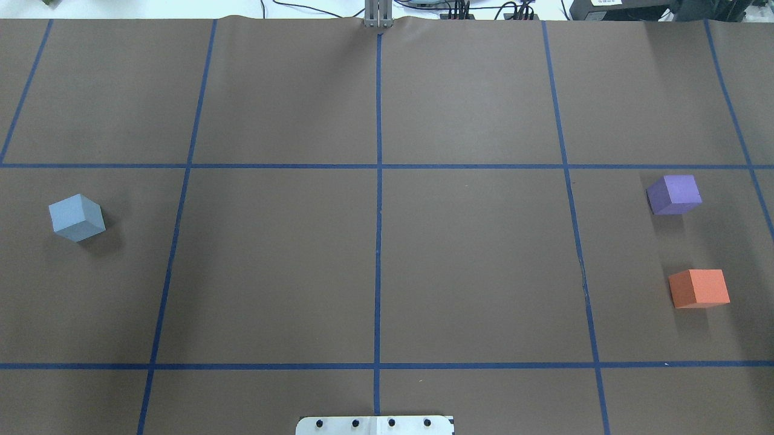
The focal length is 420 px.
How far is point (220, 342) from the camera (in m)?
0.768
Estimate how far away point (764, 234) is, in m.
0.857
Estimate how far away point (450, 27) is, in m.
1.039
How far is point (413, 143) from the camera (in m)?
0.927
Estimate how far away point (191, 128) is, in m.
0.930
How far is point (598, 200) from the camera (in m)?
0.880
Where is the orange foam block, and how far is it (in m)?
(691, 288), 0.759 m
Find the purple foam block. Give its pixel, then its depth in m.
(669, 195), 0.822 m
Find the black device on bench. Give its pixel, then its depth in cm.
(652, 10), 113.3 cm
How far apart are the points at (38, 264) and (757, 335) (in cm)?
137.9
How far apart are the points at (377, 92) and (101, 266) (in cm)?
67.4
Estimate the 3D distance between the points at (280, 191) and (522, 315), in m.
0.546
